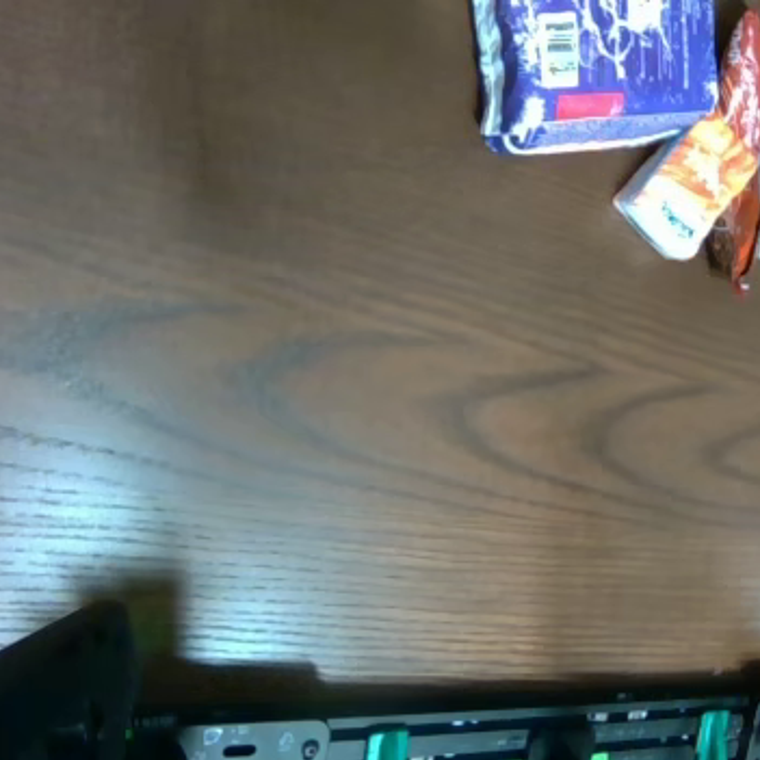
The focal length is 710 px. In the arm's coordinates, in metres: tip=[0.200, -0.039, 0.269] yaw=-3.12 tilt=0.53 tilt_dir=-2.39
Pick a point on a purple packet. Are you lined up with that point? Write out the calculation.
Purple packet: pixel (600, 68)
Spot straight below the gripper: (239, 399)
Offset right in the image: about 0.170 m
Offset up in the image: about 0.166 m
Image right, in the arm's axes = (cos(yaw), sin(yaw)) = (cos(-3.12), sin(-3.12)) = (-1.000, -0.022)
Image up, in the arm's axes = (-sin(yaw), cos(yaw)) = (0.022, -1.000)
Move = offset right * image right + offset up * image up = 0.170 * (-1.000, -0.022) + 0.166 * (0.022, -1.000) = (-0.166, -0.170) m
New position = tip + move = (0.200, -0.039) + (-0.166, -0.170) = (0.034, -0.209) m
Length of the move = sqrt((-0.166)^2 + (-0.170)^2) = 0.238 m
Lined up (within 0.02 m)? 0.238 >= 0.02, so no
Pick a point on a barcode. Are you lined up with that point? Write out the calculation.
Barcode: pixel (557, 42)
Spot straight below the gripper: (239, 399)
Offset right in the image: about 0.146 m
Offset up in the image: about 0.175 m
Image right, in the arm's axes = (cos(yaw), sin(yaw)) = (cos(-3.12), sin(-3.12)) = (-1.000, -0.022)
Image up, in the arm's axes = (-sin(yaw), cos(yaw)) = (0.022, -1.000)
Move = offset right * image right + offset up * image up = 0.146 * (-1.000, -0.022) + 0.175 * (0.022, -1.000) = (-0.142, -0.178) m
New position = tip + move = (0.200, -0.039) + (-0.142, -0.178) = (0.058, -0.217) m
Length of the move = sqrt((-0.142)^2 + (-0.178)^2) = 0.228 m
Lined up (within 0.02 m)? 0.228 >= 0.02, so no
